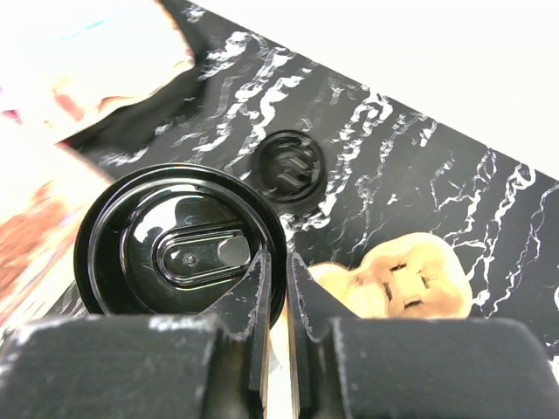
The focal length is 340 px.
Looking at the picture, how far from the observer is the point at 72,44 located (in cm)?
49.6

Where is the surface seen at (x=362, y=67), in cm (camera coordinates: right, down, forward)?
(10.8, -19.9, 46.5)

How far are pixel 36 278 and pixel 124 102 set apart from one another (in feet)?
0.846

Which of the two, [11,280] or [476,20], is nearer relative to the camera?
[476,20]

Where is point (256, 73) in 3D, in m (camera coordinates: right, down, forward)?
(-0.040, -0.211, 0.517)

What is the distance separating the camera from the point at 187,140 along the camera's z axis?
502mm

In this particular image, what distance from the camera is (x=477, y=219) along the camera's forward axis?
1.431ft

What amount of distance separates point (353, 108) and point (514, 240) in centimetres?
27.3

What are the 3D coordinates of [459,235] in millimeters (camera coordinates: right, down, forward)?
(226, 28, 434)

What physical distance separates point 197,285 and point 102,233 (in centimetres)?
4.7

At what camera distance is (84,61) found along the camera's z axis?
489 millimetres

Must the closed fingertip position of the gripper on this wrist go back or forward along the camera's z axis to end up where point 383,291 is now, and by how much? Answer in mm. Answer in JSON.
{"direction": "forward", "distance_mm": 218}

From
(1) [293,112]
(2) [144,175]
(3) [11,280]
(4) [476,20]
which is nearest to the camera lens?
(2) [144,175]

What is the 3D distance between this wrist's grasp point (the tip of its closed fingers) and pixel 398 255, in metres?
0.268

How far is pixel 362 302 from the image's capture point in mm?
361

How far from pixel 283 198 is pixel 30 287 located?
1.046ft

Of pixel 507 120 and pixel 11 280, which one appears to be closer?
pixel 11 280

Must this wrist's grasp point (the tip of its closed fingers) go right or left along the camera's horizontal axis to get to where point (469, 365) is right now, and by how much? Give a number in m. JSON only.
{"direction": "right", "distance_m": 0.019}

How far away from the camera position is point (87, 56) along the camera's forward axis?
49.3 centimetres

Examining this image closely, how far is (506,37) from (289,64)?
0.282m

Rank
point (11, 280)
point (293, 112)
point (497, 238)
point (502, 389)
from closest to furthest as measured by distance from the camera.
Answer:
point (502, 389) < point (11, 280) < point (497, 238) < point (293, 112)

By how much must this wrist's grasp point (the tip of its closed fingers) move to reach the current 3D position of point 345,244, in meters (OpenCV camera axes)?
(0.083, 0.022, 0.296)

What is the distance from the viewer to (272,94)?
50.6cm

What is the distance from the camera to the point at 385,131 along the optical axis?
476 mm

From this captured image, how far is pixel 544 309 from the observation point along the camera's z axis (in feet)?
1.328

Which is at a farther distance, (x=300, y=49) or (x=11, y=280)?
(x=300, y=49)

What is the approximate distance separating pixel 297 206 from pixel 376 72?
0.704 ft
